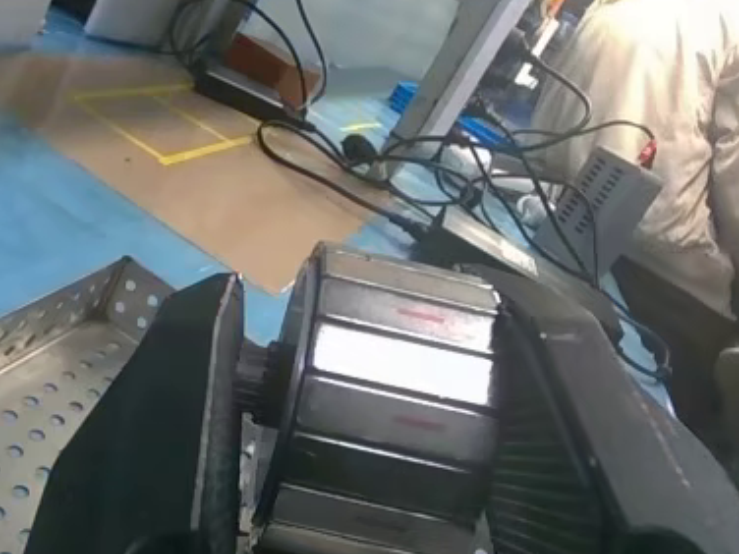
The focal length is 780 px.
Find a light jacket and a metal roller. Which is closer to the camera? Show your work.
Light jacket: at (716, 122), depth ≈ 127.5 cm
Metal roller: at (390, 360), depth ≈ 8.4 cm
Comparison: 8.4 < 127.5
Answer: metal roller
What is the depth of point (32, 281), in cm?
41.5
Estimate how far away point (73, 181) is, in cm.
55.1
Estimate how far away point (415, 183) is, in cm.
106.6
